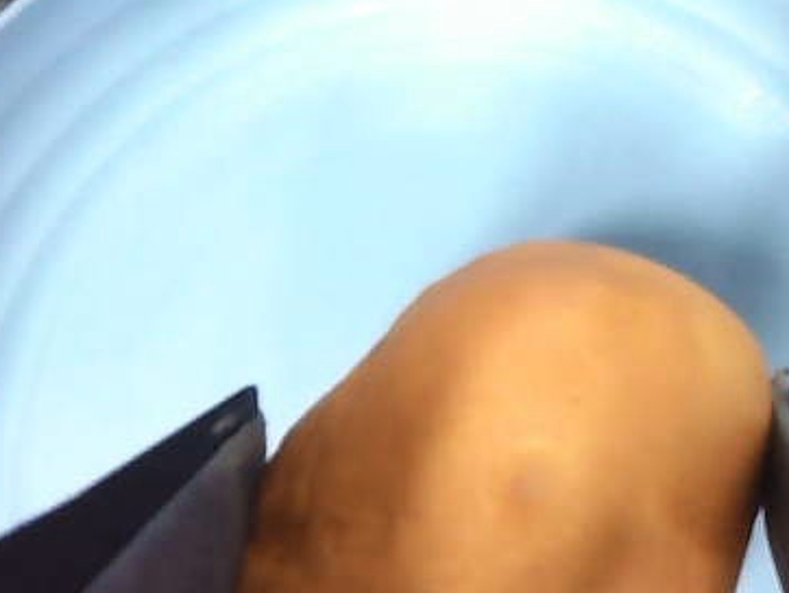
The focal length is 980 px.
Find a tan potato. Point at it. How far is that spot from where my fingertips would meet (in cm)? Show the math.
Where the fingertips would meet: at (509, 413), depth: about 13.4 cm
Tan potato: at (524, 482), depth: about 9.9 cm
Ahead = object depth - fingertip depth = 9.9 - 13.4 = -3.5 cm
Right of the fingertips: about 0.2 cm
Down from the fingertips: about 0.0 cm
Total distance = sqrt(ahead^2 + right^2 + down^2) = sqrt((-3.5)^2 + 0.2^2 + 0.0^2) = 3.5 cm
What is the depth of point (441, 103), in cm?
17.2
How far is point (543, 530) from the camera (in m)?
0.098
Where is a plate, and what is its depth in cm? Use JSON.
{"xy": [349, 73], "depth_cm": 17.3}
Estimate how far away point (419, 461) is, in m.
0.101
